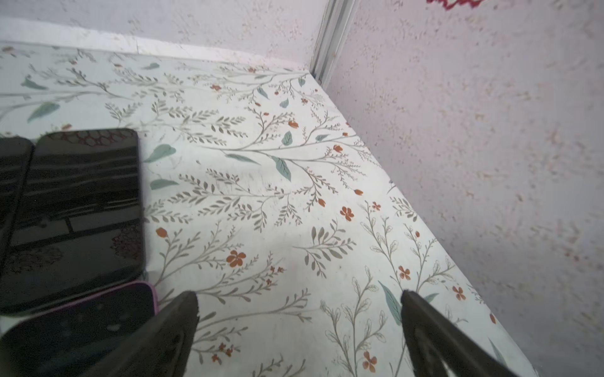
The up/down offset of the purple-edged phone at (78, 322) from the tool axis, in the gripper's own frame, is 3.7 centimeters down.
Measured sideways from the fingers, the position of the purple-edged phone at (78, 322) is 12.9 centimeters to the left.
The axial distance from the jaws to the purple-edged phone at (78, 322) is 1.5 centimeters.
